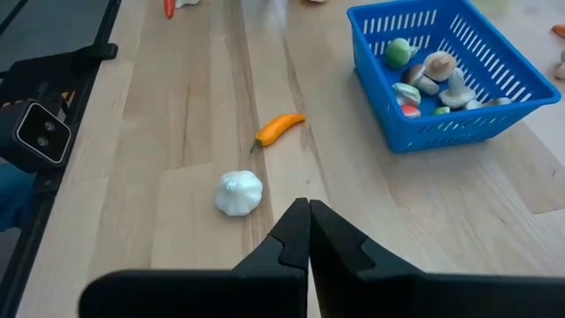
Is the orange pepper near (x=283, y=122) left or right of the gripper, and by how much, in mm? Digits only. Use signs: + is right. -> -11
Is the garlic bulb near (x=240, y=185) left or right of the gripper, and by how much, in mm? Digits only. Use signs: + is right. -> -42
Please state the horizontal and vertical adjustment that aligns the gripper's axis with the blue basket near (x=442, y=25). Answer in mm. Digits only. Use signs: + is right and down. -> 150, -83
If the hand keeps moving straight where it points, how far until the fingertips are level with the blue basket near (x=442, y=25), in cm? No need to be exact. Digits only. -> 22
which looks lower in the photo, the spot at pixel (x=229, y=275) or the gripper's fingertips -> The spot at pixel (x=229, y=275)
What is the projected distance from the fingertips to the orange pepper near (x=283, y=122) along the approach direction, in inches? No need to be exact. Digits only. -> 6
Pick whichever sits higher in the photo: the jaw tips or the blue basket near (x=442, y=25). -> The blue basket near (x=442, y=25)
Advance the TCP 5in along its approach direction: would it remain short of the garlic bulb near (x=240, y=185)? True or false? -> False
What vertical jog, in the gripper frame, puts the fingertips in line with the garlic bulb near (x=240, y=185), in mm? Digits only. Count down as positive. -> 34
